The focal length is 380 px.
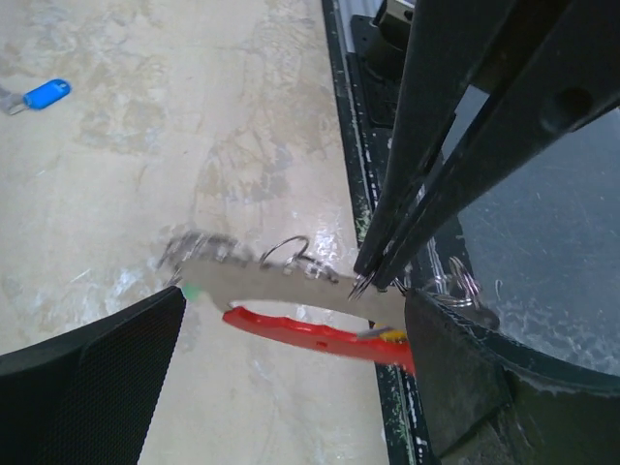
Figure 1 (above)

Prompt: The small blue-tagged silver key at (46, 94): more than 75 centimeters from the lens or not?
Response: no

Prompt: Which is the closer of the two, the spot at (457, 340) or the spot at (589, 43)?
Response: the spot at (589, 43)

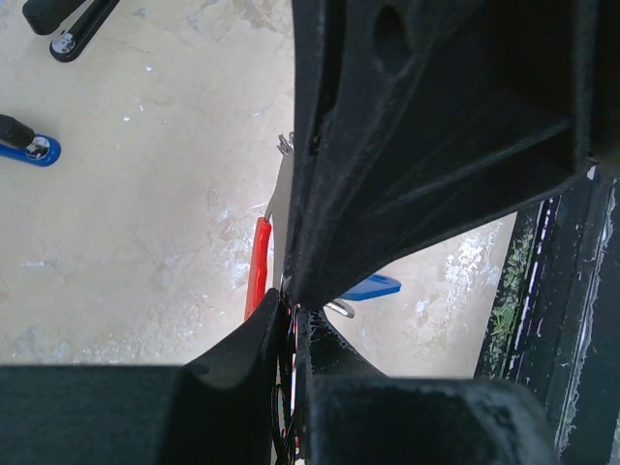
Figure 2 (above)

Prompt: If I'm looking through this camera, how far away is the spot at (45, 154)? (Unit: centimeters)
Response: 43.7 centimeters

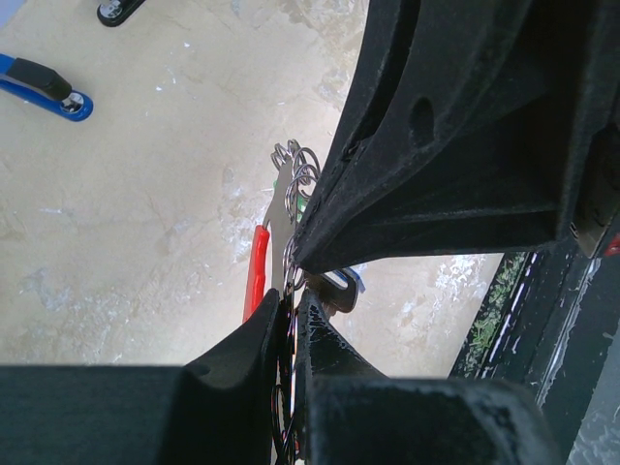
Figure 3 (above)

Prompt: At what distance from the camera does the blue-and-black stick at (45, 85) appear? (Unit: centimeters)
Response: 41.4 centimeters

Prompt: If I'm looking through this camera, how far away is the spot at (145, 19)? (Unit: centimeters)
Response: 50.0 centimeters

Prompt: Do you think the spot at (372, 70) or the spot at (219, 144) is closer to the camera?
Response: the spot at (372, 70)

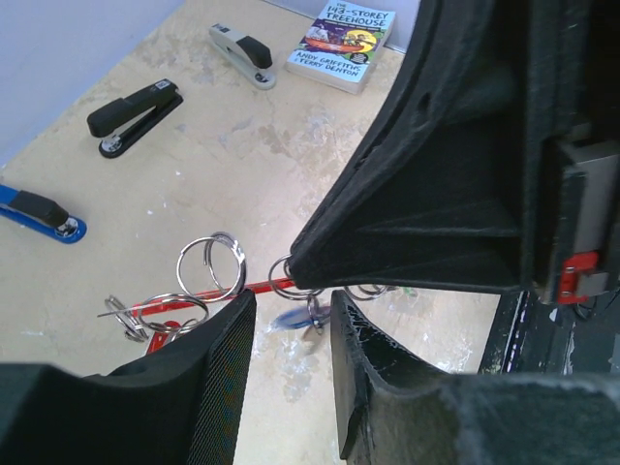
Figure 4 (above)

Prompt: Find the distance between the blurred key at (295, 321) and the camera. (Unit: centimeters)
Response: 46.3 centimeters

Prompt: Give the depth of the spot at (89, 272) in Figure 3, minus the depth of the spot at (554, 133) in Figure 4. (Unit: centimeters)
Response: 34.2 centimeters

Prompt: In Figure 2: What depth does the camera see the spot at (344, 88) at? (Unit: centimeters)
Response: 6.7 centimeters

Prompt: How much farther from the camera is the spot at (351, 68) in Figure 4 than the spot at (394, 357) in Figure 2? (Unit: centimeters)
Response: 23.4 centimeters

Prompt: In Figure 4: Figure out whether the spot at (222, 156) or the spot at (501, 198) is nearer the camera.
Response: the spot at (501, 198)

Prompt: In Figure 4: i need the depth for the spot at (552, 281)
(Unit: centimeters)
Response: 10.4 centimeters

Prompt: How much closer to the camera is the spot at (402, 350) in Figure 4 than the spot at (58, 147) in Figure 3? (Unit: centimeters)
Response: 36.9 centimeters

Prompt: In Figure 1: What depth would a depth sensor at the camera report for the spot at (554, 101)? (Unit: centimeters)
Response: 7.5 centimeters

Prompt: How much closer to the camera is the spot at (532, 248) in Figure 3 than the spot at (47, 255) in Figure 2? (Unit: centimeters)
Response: 31.1 centimeters

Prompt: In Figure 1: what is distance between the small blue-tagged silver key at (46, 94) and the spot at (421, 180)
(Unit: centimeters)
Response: 44.8 centimeters

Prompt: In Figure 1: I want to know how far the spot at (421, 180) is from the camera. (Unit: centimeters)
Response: 10.2 centimeters

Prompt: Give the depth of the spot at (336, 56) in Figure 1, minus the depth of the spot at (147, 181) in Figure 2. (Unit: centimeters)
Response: 10.5 centimeters

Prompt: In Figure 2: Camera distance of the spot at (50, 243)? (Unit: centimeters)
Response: 42.2 centimeters

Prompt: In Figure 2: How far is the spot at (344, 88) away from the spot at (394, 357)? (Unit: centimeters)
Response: 36.9 centimeters

